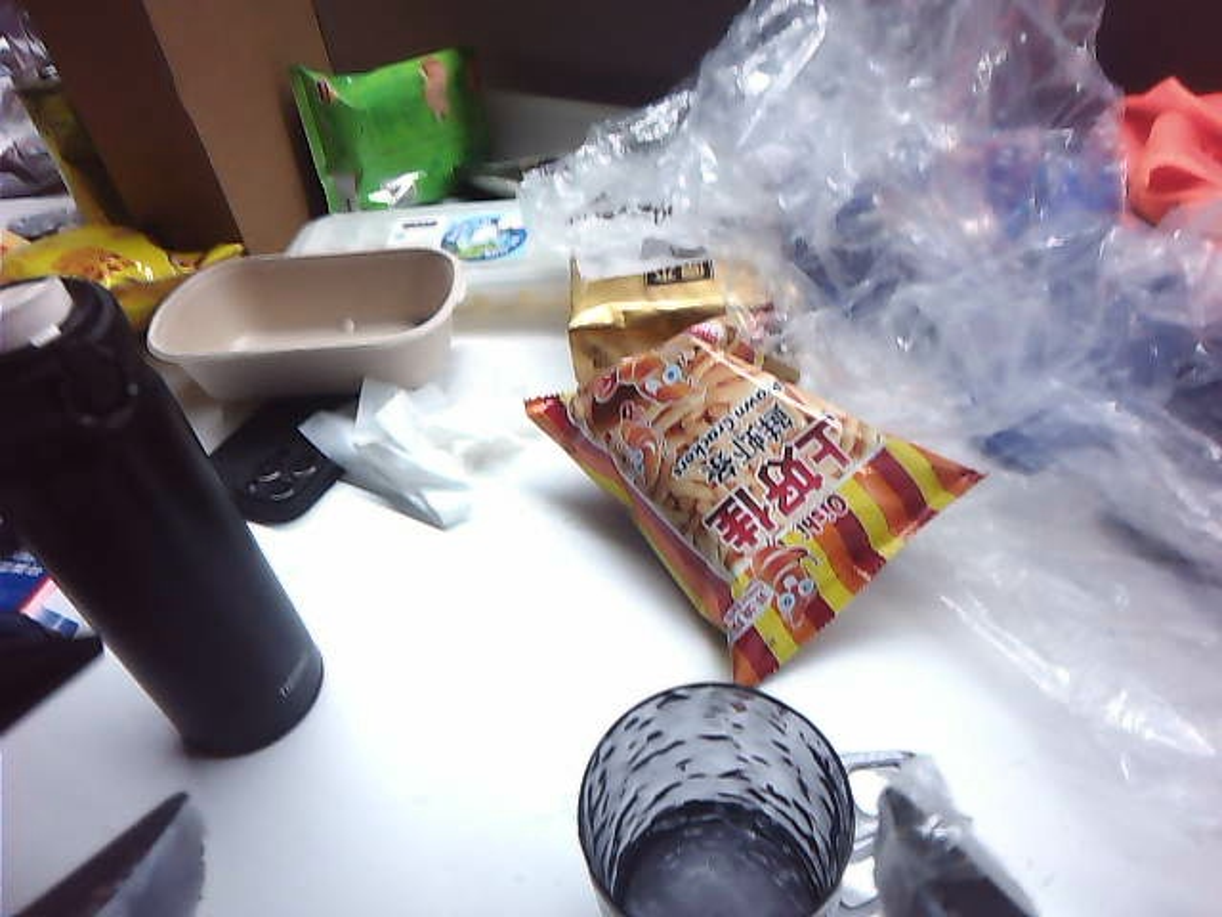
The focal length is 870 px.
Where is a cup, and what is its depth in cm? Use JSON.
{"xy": [718, 810], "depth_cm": 31.3}
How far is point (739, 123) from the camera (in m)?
0.430
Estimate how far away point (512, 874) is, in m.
0.326
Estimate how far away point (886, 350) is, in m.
0.398
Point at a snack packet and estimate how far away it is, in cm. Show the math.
Position in the image: (774, 505)
Edge pixels: (672, 339), (864, 585)
Apparent size = sqrt((864 - 672)^2 + (585 - 339)^2) = 312 px
Actual size: about 14.1 cm
Distance = focal length * actual size / apparent size = 870 * 14.1 / 312 = 39.3 cm
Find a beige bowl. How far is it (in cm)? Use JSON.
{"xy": [264, 325], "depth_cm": 59.4}
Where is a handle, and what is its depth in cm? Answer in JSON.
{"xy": [854, 763], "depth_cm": 25.8}
